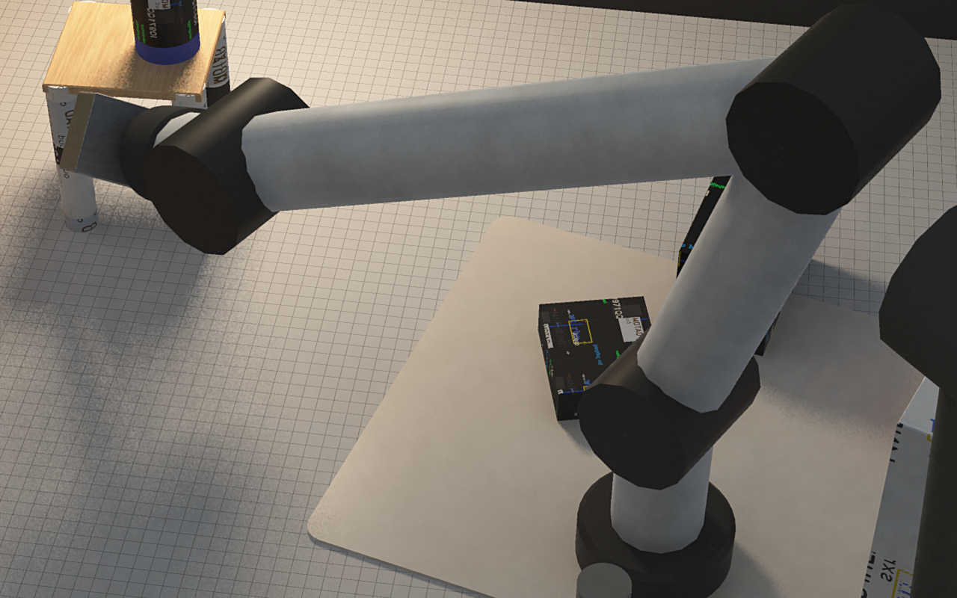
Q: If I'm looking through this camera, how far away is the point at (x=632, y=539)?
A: Approx. 1.37 metres.
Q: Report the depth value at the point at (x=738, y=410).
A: Approx. 1.31 metres.
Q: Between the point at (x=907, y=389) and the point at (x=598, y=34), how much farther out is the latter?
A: Approx. 0.30 metres.
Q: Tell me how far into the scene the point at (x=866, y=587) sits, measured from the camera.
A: Approx. 1.37 metres.
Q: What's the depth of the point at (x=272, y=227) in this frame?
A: Approx. 1.65 metres.
